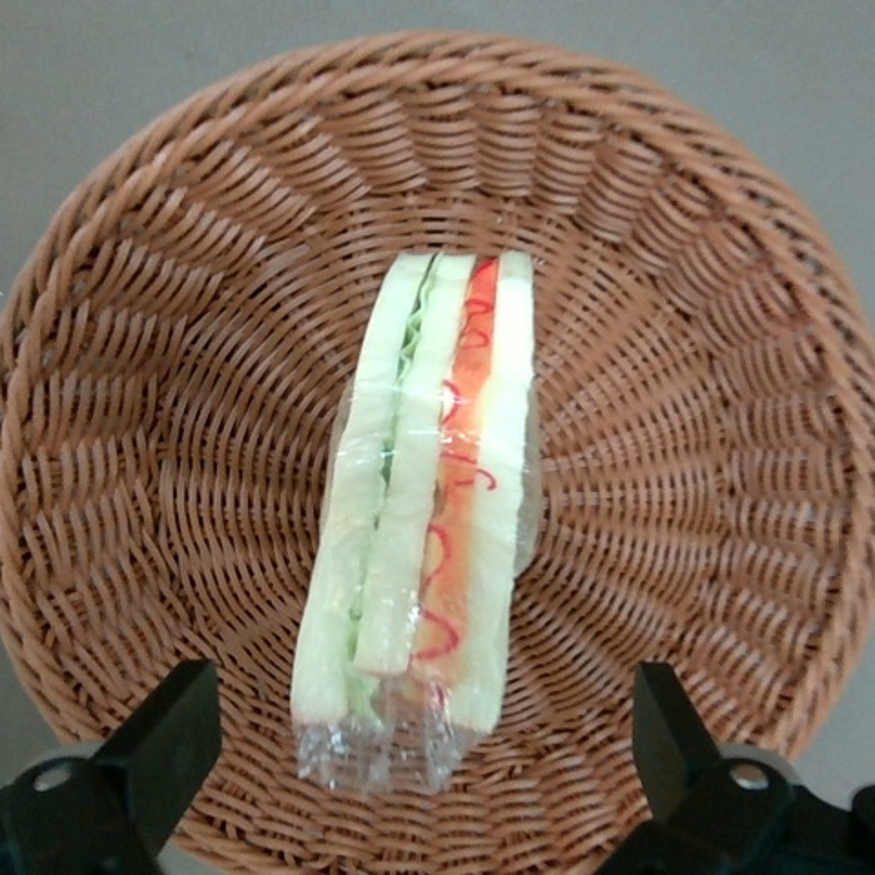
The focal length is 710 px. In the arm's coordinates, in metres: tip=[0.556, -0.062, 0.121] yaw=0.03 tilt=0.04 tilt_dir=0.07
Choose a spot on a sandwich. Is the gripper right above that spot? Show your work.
Sandwich: at (423, 538)
Spot straight below the gripper: (432, 673)
Offset right in the image ≈ -0.002 m
Offset up in the image ≈ 0.028 m
Image right, in the arm's axes = (cos(yaw), sin(yaw)) = (cos(0.03), sin(0.03)) = (1.000, 0.030)
Image up, in the arm's axes = (-sin(yaw), cos(yaw)) = (-0.030, 1.000)
Move = offset right × image right + offset up × image up = -0.002 × (1.000, 0.030) + 0.028 × (-0.030, 1.000) = (-0.003, 0.028) m
Target = tip + move = (0.556, -0.062) + (-0.003, 0.028) = (0.553, -0.034) m
Length of the move = √((-0.003)² + 0.028²) = 0.028 m
Lined up (within 0.02 m)? 0.028 ≥ 0.02, so no
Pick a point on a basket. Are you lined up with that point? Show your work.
Basket: at (132, 401)
Spot straight below the gripper: (432, 673)
Offset right in the image ≈ -0.107 m
Offset up in the image ≈ 0.054 m
Image right, in the arm's axes = (cos(yaw), sin(yaw)) = (cos(0.03), sin(0.03)) = (1.000, 0.030)
Image up, in the arm's axes = (-sin(yaw), cos(yaw)) = (-0.030, 1.000)
Move = offset right × image right + offset up × image up = -0.107 × (1.000, 0.030) + 0.054 × (-0.030, 1.000) = (-0.109, 0.051) m
Target = tip + move = (0.556, -0.062) + (-0.109, 0.051) = (0.447, -0.011) m
Length of the move = √((-0.109)² + 0.051²) = 0.120 m
Lined up (within 0.02 m)? 0.120 ≥ 0.02, so no
